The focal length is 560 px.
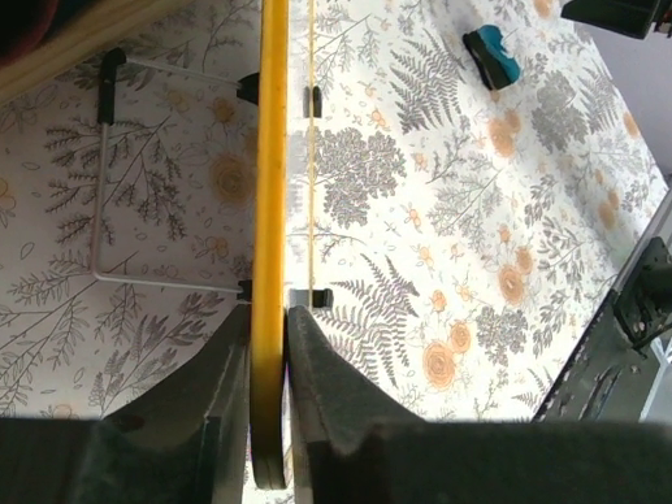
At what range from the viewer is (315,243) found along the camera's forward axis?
1.418 ft

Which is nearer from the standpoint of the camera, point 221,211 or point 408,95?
point 221,211

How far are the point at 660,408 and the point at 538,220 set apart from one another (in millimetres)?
289

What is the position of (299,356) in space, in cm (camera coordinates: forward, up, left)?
(10.3, -1.9, 0.7)

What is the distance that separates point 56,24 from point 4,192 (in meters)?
0.098

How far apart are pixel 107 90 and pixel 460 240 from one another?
1.145 ft

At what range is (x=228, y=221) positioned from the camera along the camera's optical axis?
0.386 metres

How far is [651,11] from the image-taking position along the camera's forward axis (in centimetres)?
51.2

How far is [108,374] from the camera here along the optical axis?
0.309 metres

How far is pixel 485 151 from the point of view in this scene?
24.33 inches

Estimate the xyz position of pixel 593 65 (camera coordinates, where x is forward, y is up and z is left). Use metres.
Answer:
(0.862, 0.277, -0.378)

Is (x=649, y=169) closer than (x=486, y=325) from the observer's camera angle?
No

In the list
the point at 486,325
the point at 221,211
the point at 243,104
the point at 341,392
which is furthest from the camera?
the point at 486,325

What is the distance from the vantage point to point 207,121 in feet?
1.294

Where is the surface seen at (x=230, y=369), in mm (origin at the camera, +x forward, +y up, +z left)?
(95, -20, 18)

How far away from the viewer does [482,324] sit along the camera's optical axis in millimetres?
543

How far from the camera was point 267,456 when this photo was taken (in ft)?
0.327

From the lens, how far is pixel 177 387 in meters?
0.086

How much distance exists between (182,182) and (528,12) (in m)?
0.602

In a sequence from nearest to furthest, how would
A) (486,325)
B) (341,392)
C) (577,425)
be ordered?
1. (577,425)
2. (341,392)
3. (486,325)

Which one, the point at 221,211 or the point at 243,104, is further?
the point at 243,104

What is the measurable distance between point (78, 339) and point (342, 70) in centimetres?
32.7

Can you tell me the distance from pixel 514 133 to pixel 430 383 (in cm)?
33.4
